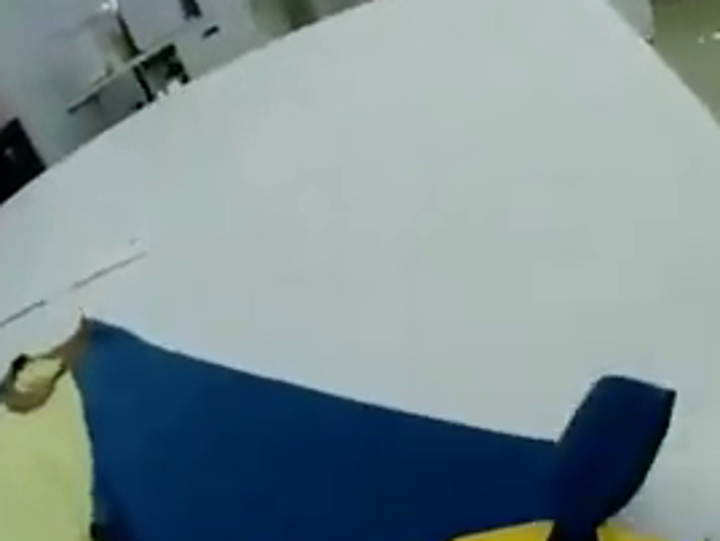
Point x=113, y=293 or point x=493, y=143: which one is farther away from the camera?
Point x=113, y=293.
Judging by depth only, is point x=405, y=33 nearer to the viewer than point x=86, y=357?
Nope.
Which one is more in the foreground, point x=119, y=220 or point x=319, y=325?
Point x=319, y=325.
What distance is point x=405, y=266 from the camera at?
About 304 mm.
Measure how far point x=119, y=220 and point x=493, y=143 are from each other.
About 442 mm.
